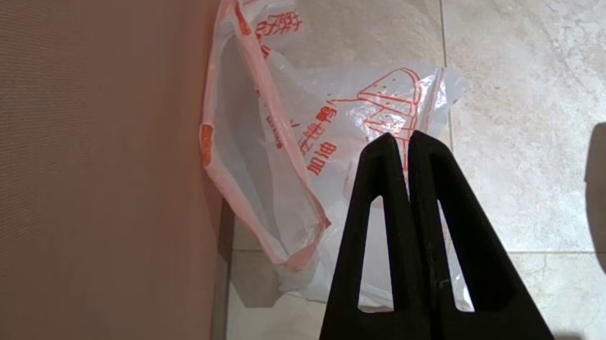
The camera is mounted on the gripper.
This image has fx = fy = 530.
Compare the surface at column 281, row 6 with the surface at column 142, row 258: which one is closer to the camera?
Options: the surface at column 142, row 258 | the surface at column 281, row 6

the surface at column 142, row 258

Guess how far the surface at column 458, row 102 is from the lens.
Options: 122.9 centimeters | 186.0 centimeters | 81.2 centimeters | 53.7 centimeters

81.2 centimeters

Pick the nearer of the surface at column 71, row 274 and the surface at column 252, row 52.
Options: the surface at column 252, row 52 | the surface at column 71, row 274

the surface at column 71, row 274

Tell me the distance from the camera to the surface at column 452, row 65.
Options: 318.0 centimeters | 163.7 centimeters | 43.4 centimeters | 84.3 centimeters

84.3 centimeters

